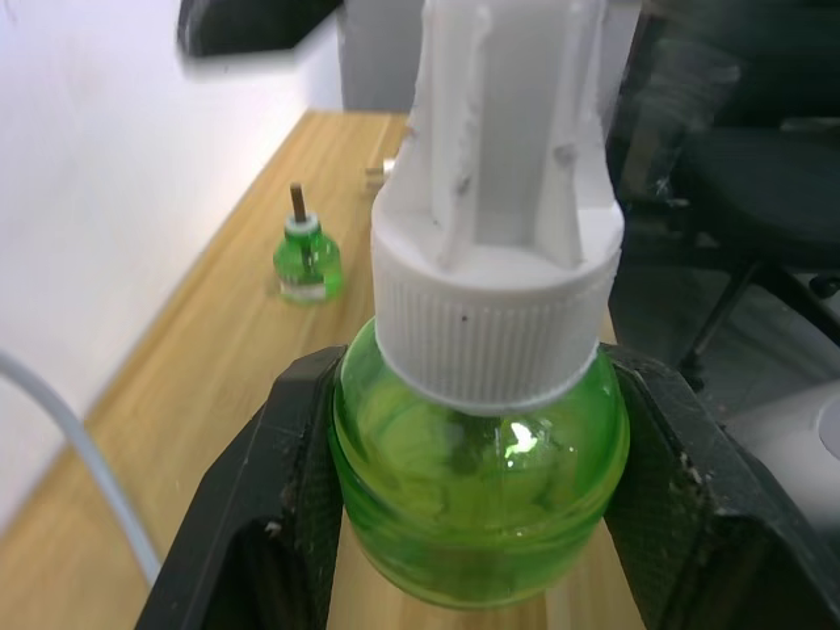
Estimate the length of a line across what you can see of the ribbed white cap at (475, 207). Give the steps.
Actual size ≈ 2.8 cm
Edges: (374, 207), (617, 207)
Apparent size = 617 - 374 = 243 px
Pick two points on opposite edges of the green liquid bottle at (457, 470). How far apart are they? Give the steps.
Actual size ≈ 3.7 cm
Edges: (332, 452), (610, 493)
Apparent size = √((610 - 332)² + (493 - 452)²) = 281 px
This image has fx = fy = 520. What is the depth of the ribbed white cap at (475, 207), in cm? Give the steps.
Distance = focal length × actual size / apparent size = 520 × 2.8 / 243 = 6.0 cm
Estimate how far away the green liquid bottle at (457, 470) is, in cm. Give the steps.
Distance = focal length × actual size / apparent size = 520 × 3.7 / 281 = 6.8 cm
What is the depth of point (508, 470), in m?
0.063
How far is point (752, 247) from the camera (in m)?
0.817
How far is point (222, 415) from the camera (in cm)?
26.5
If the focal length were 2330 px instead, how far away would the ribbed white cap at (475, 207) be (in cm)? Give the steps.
Distance = focal length × actual size / apparent size = 2330 × 2.8 / 243 = 26.8 cm
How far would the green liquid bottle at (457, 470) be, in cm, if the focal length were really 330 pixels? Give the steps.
Distance = focal length × actual size / apparent size = 330 × 3.7 / 281 = 4.3 cm
